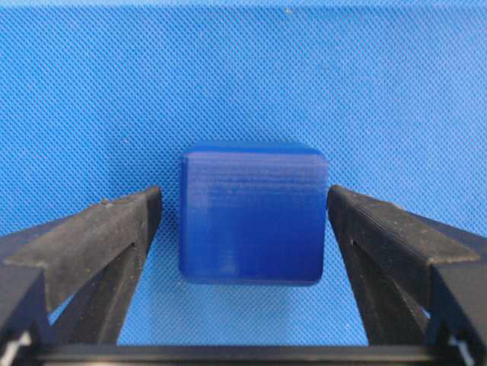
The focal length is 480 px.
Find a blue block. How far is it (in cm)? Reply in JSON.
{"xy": [253, 217], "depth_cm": 13.8}
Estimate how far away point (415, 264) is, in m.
0.096
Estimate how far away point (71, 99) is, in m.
0.171
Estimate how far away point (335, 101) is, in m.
0.172
